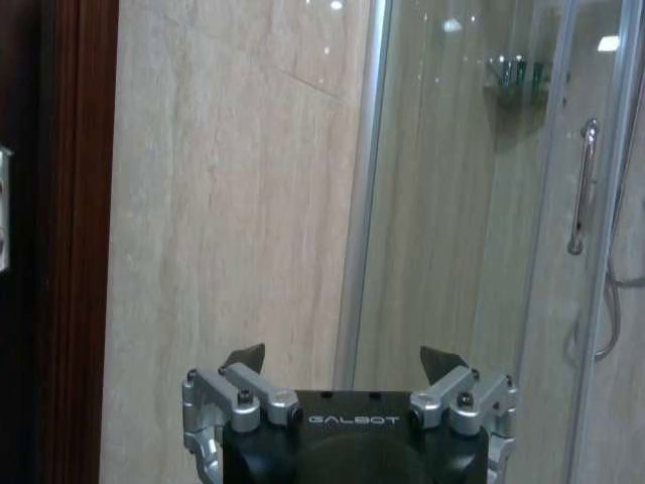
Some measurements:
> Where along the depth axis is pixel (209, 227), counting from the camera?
546 mm
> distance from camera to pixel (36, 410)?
432 mm
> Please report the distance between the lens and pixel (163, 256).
502 mm
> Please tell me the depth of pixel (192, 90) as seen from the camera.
507 mm
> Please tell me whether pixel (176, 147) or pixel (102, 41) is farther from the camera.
Pixel (176, 147)
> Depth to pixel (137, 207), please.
471 mm
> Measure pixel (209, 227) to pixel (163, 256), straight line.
78 mm
